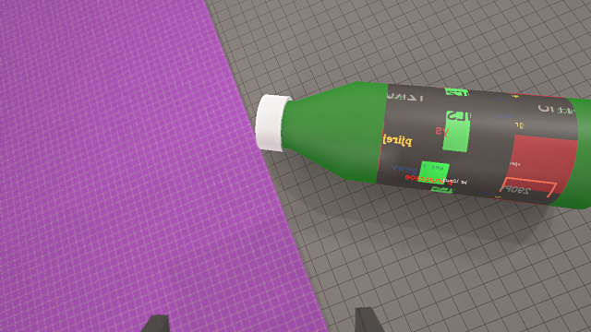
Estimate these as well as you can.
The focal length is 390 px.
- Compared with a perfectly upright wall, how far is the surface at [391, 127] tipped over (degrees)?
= 76
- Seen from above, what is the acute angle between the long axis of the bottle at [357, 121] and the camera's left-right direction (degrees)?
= 10
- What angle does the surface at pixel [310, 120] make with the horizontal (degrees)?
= 25
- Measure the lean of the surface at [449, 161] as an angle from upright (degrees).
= 48
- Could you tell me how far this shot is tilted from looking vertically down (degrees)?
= 19
